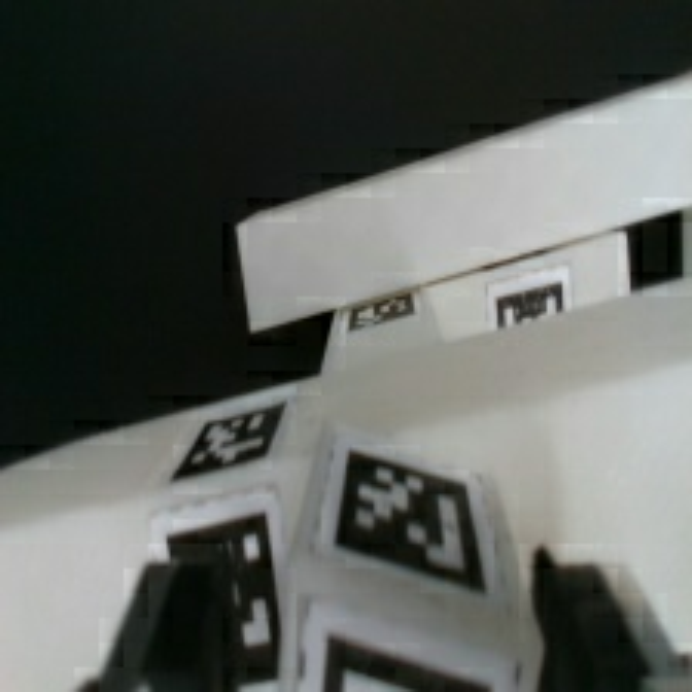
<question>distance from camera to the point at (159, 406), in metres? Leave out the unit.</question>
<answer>0.196</answer>
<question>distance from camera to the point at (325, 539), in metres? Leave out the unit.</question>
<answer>0.066</answer>
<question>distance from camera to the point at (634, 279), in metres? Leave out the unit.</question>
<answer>0.180</answer>
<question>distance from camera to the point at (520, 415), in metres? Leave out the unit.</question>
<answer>0.087</answer>
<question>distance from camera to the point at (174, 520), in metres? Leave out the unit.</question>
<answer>0.096</answer>
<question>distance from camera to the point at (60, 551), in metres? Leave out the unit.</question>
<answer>0.098</answer>
